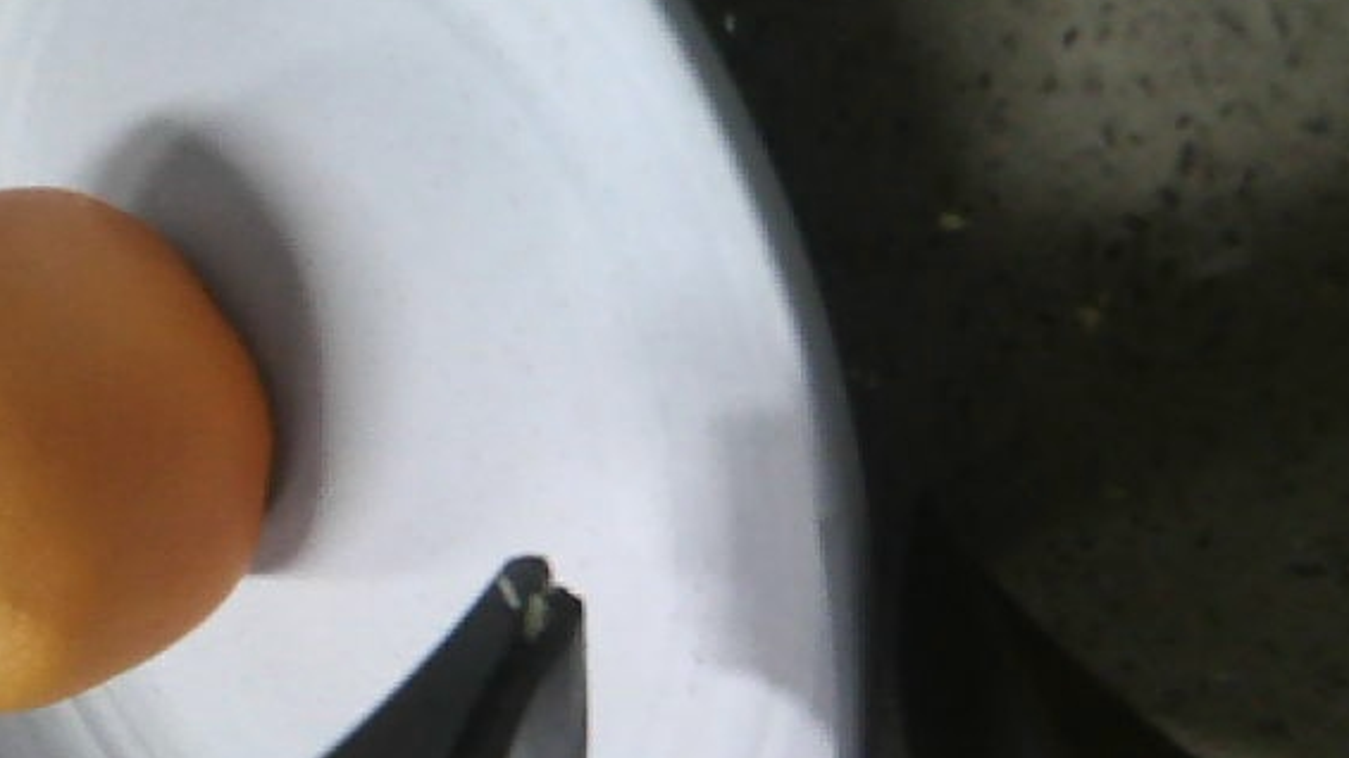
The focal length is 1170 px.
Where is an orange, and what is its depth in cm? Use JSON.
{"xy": [110, 406], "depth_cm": 15.0}
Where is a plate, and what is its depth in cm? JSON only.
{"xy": [344, 25], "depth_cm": 15.3}
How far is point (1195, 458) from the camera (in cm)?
11.2
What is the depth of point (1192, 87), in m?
0.106
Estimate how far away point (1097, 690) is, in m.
0.085
